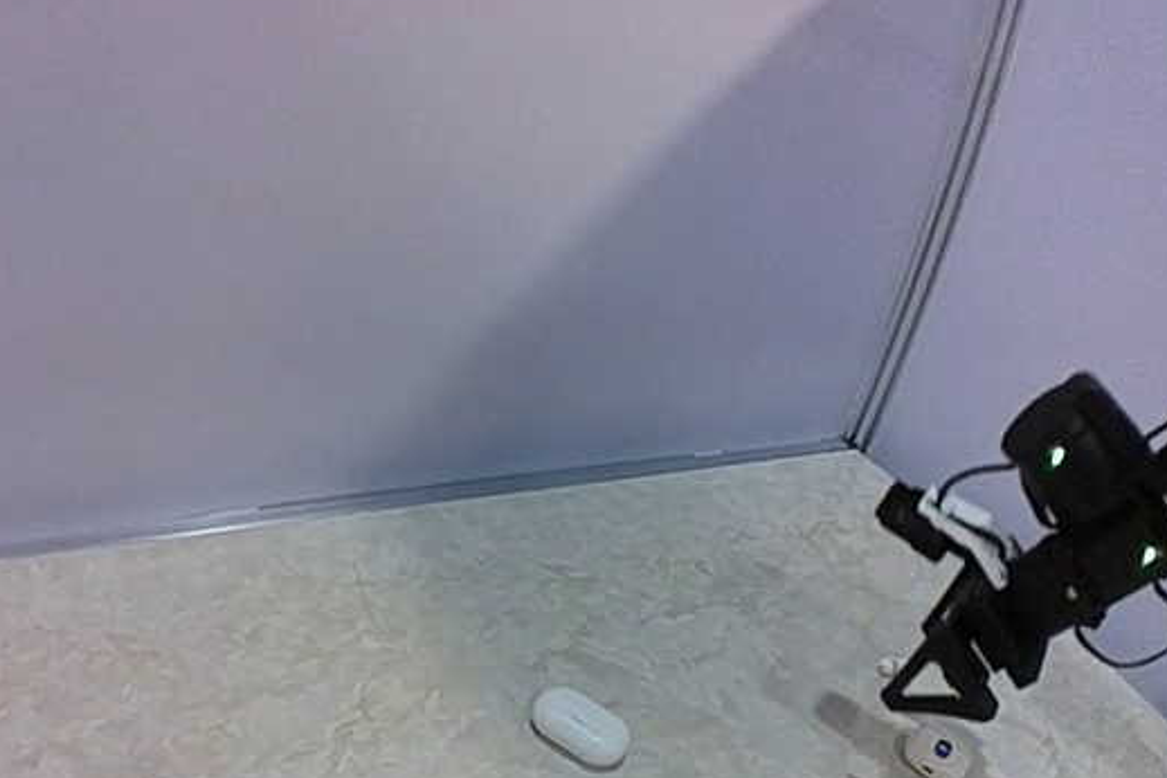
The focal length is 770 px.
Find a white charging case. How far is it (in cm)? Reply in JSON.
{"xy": [567, 718], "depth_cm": 47.4}
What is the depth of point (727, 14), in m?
0.565
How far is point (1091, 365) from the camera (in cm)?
70.1
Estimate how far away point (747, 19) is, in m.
0.574
